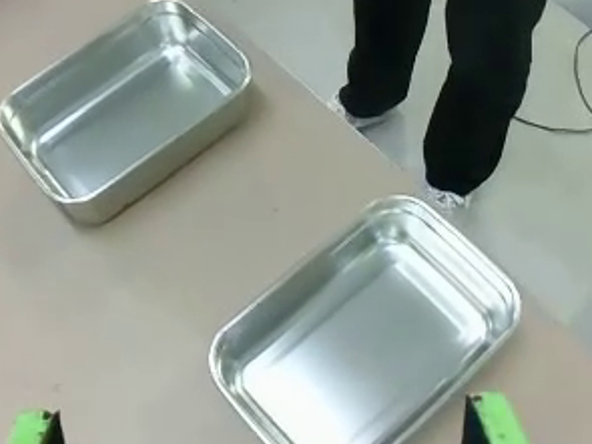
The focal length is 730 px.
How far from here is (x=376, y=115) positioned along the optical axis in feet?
5.21

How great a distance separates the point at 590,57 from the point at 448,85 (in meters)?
0.72

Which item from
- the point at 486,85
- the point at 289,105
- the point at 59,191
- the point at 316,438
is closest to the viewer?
the point at 316,438

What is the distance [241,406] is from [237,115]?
234 millimetres

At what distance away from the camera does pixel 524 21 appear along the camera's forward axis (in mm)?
1037

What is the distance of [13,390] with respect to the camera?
491mm

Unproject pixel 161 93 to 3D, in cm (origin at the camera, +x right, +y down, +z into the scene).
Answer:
(-11.2, -10.8, 59.7)

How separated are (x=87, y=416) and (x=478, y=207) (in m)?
1.22

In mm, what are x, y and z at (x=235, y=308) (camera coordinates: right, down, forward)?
(-43, 62, 517)

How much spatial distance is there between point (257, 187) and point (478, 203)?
3.569ft

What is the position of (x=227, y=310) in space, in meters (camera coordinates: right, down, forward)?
(-0.049, 0.064, 0.518)

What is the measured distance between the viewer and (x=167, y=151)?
0.53 m

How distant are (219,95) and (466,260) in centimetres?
24.6

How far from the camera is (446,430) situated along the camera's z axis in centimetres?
47.6

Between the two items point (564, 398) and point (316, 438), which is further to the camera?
point (564, 398)

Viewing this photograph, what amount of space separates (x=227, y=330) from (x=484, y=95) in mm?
874

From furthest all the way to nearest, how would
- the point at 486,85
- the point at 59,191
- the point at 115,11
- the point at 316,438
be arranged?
the point at 486,85
the point at 115,11
the point at 59,191
the point at 316,438

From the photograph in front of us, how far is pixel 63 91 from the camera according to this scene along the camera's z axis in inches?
22.42

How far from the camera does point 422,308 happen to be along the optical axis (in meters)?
0.49

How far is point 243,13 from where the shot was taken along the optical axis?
72.96 inches

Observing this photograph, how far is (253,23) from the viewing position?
1.83 meters

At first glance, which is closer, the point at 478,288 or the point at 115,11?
the point at 478,288

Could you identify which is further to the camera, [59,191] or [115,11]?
[115,11]
